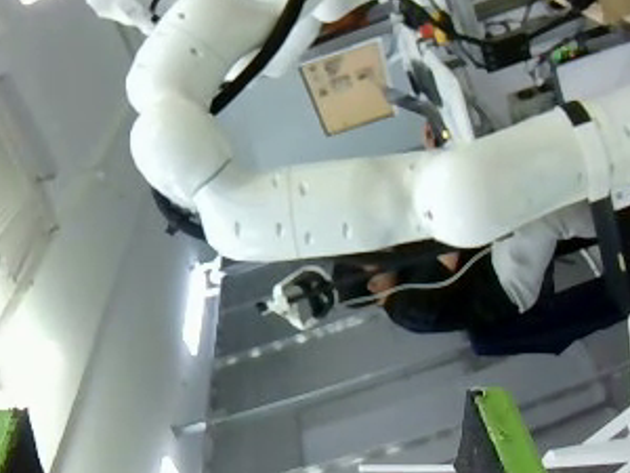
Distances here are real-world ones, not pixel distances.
Between pixel <341, 76> and pixel <536, 194>, the distance is 2.5 metres.
The depth at pixel <135, 434> is 3.7 metres.
The depth at pixel <536, 194> is 0.8 metres.
The straight-line distance between pixel <135, 434> and pixel <202, 415> is 1.0 metres.
A string stretched from pixel <15, 352> to pixel <536, 257> would measure 2.1 metres.
